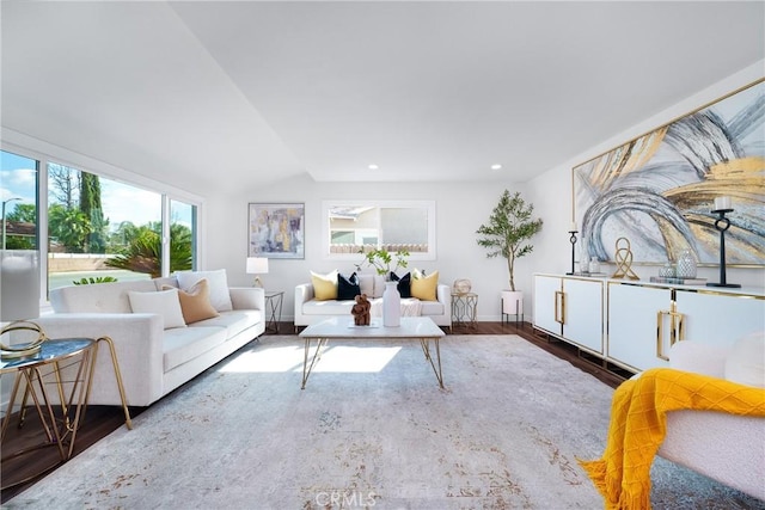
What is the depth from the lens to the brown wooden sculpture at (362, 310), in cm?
278.9
